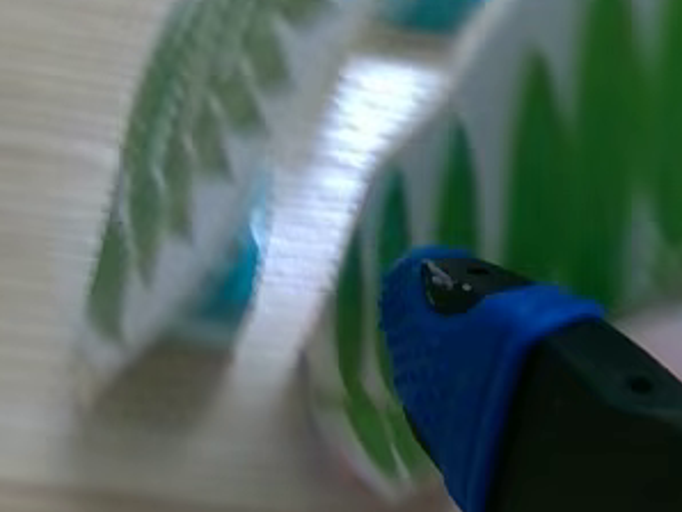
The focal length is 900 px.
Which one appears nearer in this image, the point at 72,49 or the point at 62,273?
the point at 62,273

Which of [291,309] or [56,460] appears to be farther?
[291,309]

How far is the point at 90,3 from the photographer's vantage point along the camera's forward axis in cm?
23.8

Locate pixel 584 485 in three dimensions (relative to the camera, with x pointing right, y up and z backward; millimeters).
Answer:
(25, -24, -96)

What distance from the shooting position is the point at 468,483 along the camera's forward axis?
114 mm

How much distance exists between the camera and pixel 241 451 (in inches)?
8.14

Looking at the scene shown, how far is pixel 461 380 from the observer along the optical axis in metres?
0.114

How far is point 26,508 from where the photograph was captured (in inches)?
7.53

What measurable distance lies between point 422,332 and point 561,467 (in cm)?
2.9

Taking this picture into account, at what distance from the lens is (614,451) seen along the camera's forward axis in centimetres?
9.2

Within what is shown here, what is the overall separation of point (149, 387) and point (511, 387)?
12.0 centimetres

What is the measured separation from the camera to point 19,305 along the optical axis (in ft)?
0.677

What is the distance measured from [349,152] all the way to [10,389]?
10.6cm

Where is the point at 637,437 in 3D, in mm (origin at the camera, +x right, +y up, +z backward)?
(27, -17, -88)

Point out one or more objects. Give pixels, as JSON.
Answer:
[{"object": "broad-leaf card", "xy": [605, 122]}]

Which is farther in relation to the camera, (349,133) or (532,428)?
(349,133)

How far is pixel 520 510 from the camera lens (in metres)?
0.108
